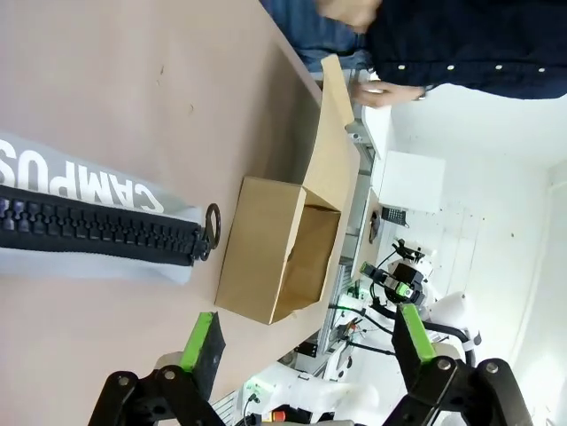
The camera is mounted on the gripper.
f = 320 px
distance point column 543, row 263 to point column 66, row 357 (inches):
143.6
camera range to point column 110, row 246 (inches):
6.0
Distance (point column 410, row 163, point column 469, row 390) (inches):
88.4
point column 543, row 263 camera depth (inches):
97.7
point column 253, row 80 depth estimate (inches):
15.5
